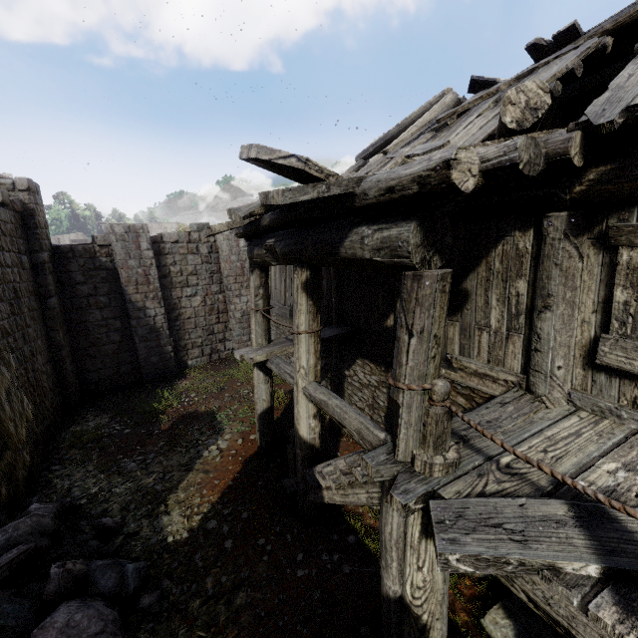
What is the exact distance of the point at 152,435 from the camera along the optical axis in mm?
9000

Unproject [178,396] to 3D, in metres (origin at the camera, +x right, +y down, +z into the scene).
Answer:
(-4.96, 2.73, 11.29)

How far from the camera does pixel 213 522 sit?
5680mm

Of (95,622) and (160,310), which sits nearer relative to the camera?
(95,622)

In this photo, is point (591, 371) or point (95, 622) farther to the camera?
point (95, 622)

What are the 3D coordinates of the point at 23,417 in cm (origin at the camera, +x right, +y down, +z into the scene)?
(-698, 232, 753)

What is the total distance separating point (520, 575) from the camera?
2020mm

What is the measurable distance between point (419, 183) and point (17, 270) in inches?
437

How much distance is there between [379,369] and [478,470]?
402cm

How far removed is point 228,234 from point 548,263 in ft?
44.1

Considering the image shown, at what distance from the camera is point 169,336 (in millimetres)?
13641

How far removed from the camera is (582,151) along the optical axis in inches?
124

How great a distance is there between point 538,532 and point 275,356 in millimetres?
4818

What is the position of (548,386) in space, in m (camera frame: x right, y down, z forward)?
(2.74, 0.80, 3.81)

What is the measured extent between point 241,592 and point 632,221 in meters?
6.52

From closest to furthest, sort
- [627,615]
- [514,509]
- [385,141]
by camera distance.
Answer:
1. [627,615]
2. [514,509]
3. [385,141]

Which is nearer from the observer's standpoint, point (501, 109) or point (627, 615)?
point (627, 615)

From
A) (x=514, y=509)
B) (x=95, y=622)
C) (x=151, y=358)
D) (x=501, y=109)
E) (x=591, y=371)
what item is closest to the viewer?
(x=514, y=509)

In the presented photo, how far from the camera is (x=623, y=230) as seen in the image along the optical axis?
3.20 meters

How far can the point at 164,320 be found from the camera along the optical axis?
44.0 feet

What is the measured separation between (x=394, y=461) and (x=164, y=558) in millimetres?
4535

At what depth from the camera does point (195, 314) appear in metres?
14.6

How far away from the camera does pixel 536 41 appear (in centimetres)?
746
